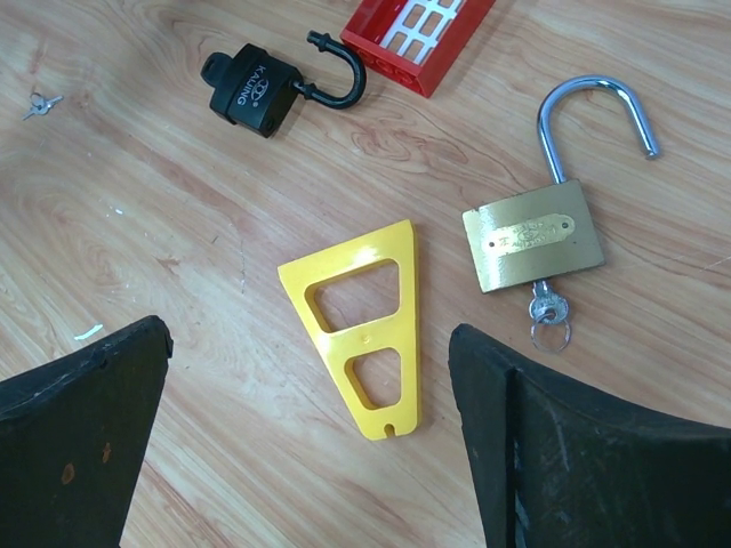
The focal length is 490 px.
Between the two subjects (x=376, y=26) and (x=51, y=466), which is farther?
(x=376, y=26)

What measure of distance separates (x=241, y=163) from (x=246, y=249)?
2.66 inches

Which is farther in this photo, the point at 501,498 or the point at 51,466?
the point at 501,498

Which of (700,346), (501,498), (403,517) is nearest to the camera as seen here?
(501,498)

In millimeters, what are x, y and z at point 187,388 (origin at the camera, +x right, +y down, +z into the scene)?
(-135, 87, 361)

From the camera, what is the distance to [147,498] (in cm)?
36.1

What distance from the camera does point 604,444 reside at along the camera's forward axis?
0.217 ft

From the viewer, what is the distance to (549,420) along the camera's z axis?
0.082 metres

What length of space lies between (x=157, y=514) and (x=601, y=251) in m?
0.353

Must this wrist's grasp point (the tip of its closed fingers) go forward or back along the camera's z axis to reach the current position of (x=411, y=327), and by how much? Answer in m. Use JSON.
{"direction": "forward", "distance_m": 0.149}

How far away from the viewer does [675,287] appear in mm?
272

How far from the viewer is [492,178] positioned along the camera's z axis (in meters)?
0.309

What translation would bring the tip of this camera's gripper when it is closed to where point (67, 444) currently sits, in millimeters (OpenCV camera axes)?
(-38, 15, -60)

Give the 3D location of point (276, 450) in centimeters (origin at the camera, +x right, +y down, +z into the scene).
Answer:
(-6.1, 12.1, 33.3)

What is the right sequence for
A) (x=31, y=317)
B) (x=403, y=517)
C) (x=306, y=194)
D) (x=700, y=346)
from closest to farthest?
(x=700, y=346)
(x=403, y=517)
(x=306, y=194)
(x=31, y=317)

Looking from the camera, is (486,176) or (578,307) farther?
(486,176)

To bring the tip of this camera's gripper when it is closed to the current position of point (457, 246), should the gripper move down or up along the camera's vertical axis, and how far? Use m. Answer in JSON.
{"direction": "up", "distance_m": 0.035}

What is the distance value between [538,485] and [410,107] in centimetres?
28.6

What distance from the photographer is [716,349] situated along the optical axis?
0.264m

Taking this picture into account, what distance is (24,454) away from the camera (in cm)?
7.5

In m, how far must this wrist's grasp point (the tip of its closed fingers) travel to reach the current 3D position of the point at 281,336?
0.199

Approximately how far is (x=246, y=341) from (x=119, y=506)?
241 mm

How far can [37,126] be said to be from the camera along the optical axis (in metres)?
0.452

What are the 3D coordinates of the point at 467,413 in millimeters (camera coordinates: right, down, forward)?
(26, 36, 129)

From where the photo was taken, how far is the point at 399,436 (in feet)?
1.010

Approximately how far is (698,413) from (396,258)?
0.176 meters
